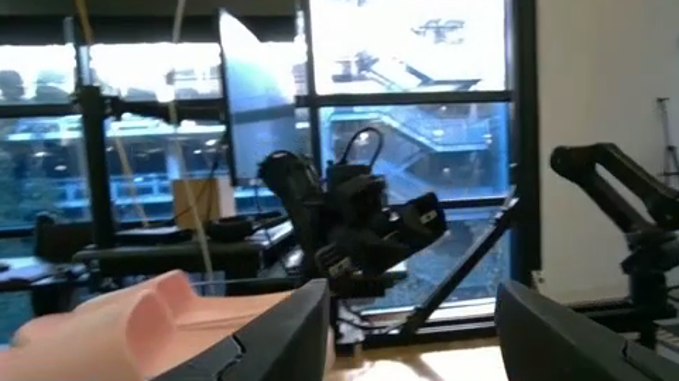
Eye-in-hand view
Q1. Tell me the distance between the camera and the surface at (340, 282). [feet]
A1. Looks like 2 ft.

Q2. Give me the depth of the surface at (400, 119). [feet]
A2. Estimated at 11 ft.

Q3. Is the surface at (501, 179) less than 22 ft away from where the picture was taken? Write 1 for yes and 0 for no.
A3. 1

